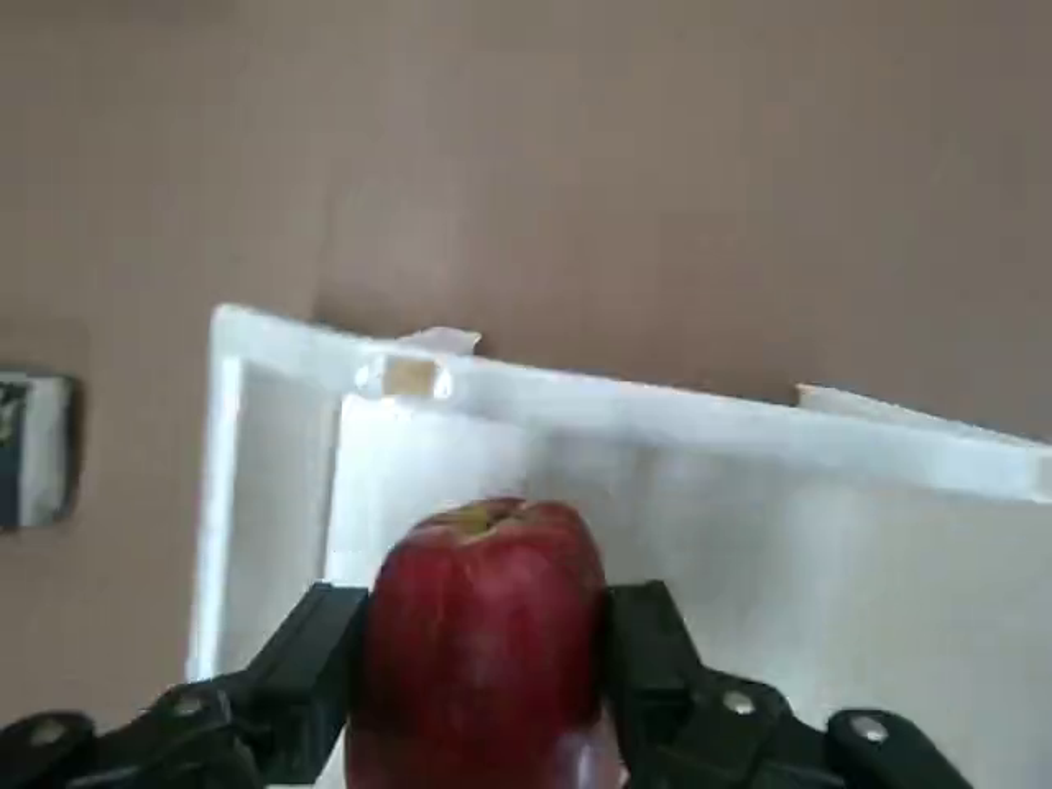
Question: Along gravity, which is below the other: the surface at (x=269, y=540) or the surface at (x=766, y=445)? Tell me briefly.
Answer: The surface at (x=269, y=540) is lower.

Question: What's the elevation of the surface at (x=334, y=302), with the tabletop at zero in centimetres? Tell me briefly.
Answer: Its height is 0.0cm.

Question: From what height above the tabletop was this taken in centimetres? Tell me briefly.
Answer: The camera is at 23.2cm.

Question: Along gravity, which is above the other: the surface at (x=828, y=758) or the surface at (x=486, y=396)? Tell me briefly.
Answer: The surface at (x=828, y=758) is higher.

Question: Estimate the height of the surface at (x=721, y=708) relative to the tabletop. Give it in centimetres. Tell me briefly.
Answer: It's 14.3cm up.

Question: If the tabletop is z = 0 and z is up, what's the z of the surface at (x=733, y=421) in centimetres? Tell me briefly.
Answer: Its height is 10.9cm.

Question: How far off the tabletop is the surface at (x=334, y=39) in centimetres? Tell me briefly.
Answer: Its height is 0.0cm.

